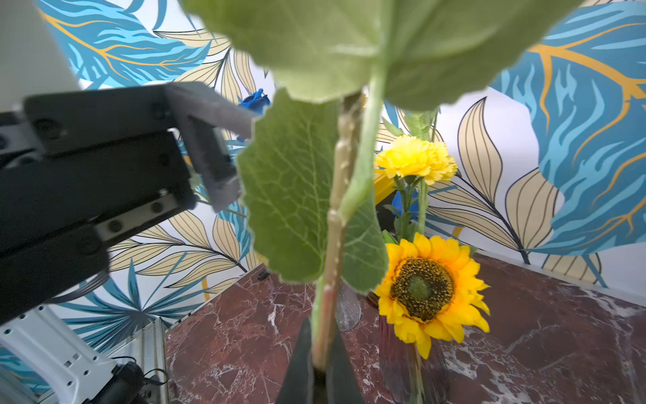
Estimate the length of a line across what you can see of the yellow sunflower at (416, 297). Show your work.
Actual size ≈ 9.5 cm
Endpoints: (379, 313), (479, 270)
Size in pixels = sqrt((479 - 379)^2 + (313 - 270)^2) = 109 px
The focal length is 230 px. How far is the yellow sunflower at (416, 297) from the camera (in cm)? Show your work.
Distance from the camera = focal length * actual size / size in pixels = 230 * 9.5 / 109 = 20.0 cm
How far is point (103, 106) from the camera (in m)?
0.099
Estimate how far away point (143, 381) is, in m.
0.423
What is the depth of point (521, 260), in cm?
53.0
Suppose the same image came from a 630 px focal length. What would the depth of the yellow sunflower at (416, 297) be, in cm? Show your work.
Distance from the camera = focal length * actual size / size in pixels = 630 * 9.5 / 109 = 54.9 cm
